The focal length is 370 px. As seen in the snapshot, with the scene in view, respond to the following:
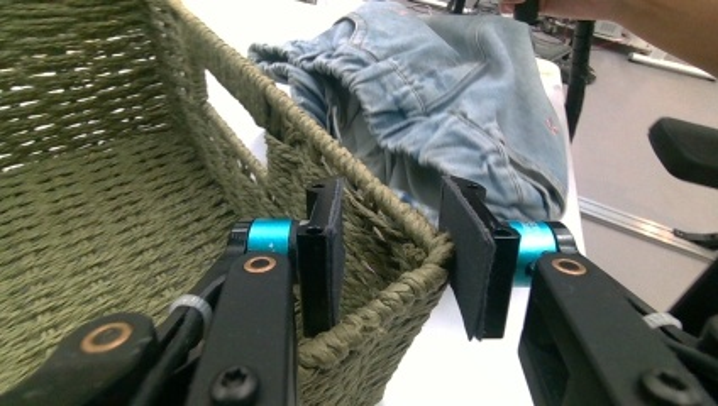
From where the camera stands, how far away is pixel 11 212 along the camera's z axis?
230mm

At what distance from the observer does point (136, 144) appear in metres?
0.27

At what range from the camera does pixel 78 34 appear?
0.736 ft

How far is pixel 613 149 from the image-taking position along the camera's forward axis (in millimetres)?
1522

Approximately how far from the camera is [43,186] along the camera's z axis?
9.56 inches

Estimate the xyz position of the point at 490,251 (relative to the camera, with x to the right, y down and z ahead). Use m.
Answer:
(0.027, 0.010, 0.075)

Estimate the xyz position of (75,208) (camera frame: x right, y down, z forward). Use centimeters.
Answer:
(-18.6, 0.4, 23.9)

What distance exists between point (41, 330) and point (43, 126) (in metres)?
0.13

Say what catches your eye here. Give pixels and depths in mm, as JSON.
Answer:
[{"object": "basket", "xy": [109, 170], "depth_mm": 256}]

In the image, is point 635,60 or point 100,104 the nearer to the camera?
point 100,104

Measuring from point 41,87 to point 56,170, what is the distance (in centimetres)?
5.5

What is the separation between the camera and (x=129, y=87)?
25.3cm

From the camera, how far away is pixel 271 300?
6.1 cm

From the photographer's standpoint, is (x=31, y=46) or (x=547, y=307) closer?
(x=547, y=307)

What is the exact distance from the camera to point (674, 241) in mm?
1206

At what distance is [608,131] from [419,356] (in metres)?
1.82

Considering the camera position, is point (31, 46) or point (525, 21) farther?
point (525, 21)

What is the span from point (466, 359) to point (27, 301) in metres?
0.24
